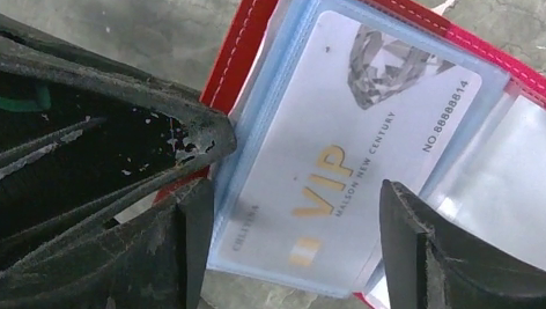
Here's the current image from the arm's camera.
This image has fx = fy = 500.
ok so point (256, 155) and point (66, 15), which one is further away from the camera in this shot Point (66, 15)
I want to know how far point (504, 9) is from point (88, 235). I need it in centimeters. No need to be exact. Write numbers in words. Fourteen centimetres
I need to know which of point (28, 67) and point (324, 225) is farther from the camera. Point (324, 225)
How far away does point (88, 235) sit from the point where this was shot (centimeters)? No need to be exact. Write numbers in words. Fourteen centimetres
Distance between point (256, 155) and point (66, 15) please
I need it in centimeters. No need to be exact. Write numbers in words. Fifteen centimetres
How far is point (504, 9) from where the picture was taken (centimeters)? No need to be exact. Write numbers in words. Fifteen centimetres
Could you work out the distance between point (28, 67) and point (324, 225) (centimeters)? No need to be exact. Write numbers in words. Ten centimetres
